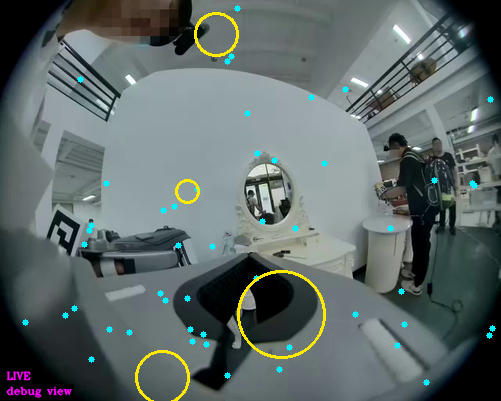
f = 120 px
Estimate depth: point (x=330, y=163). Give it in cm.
Roughly 111.0cm from the viewpoint.

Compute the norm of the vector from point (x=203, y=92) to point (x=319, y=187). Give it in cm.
Around 169.1cm.

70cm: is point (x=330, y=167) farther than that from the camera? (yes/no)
yes

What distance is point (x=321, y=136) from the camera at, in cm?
112.4cm from the camera.

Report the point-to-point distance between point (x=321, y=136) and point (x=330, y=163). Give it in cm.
I'd say 31.8cm.

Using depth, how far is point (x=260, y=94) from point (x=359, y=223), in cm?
Estimated: 191.0cm.

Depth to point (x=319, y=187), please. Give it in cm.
That's 108.8cm.

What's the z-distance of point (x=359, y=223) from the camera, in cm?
About 110.0cm.

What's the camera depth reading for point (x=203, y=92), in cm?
107.9cm or so.

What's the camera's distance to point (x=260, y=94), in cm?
112.0cm or so.

